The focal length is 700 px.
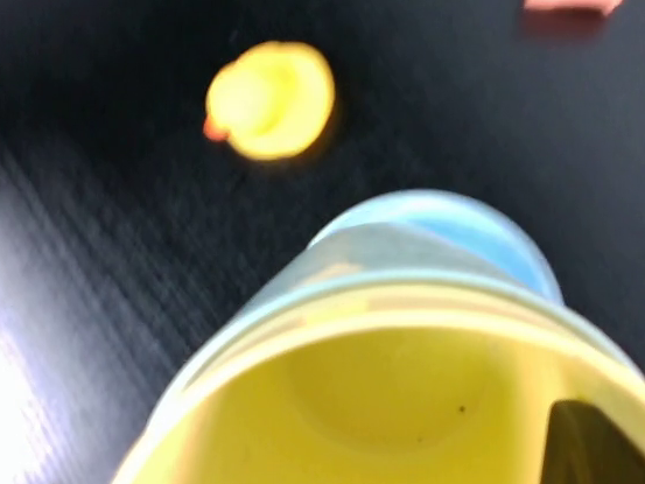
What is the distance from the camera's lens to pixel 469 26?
0.999 ft

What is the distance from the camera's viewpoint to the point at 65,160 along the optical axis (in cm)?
32.5

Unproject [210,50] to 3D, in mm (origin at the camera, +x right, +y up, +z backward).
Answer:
(-50, 86, -319)

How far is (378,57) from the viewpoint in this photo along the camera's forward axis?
1.013ft

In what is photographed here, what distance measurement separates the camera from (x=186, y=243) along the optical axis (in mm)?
314

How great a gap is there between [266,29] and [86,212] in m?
0.12

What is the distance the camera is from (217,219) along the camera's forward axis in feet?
1.03

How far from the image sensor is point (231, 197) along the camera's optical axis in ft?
1.03

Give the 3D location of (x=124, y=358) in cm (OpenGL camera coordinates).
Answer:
(-8.8, -5.2, -31.4)

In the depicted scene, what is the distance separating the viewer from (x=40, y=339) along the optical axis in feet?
1.05

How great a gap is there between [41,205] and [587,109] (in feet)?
0.80

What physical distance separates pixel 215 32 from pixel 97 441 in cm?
19.0

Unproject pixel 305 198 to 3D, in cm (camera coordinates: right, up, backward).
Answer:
(-0.8, 1.9, -30.8)

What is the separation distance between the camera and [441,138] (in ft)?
0.99

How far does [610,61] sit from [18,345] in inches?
11.24

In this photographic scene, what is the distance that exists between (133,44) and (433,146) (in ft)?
0.47

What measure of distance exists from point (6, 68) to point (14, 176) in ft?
0.17

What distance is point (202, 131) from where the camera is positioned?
0.32 meters
